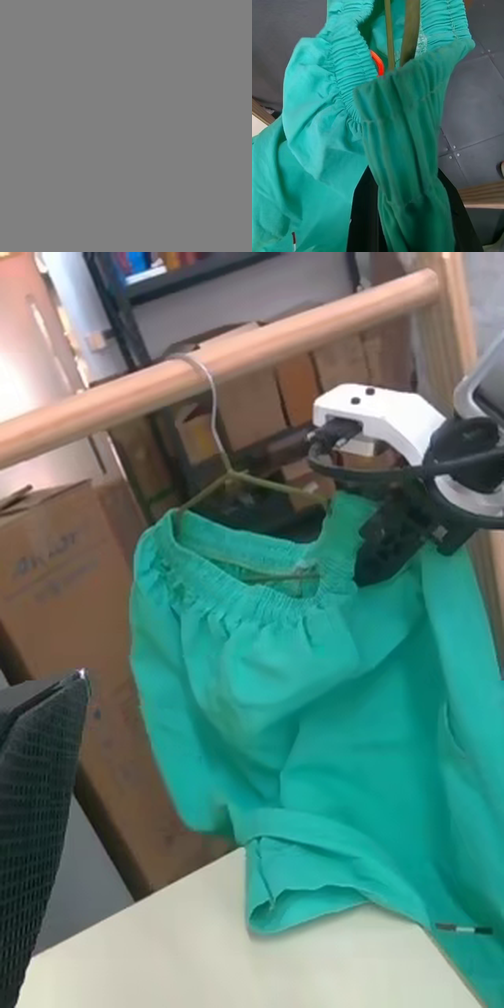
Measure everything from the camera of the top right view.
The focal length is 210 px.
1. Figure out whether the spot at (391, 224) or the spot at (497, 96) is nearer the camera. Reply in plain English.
Comparing how far the spot at (497, 96) and the spot at (391, 224) are from the camera, the nearer is the spot at (391, 224).
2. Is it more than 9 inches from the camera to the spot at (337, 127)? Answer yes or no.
No.
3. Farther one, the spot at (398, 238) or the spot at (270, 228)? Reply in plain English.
Between the spot at (398, 238) and the spot at (270, 228), the one lying at greater depth is the spot at (270, 228).
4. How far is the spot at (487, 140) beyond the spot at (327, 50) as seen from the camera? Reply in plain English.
The depth offset of the spot at (487, 140) relative to the spot at (327, 50) is 30 inches.
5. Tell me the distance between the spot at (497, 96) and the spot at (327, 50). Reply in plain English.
Taking depth into account, the spot at (497, 96) and the spot at (327, 50) are 39 inches apart.
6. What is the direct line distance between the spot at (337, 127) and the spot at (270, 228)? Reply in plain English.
The segment joining the spot at (337, 127) and the spot at (270, 228) has a length of 6 inches.
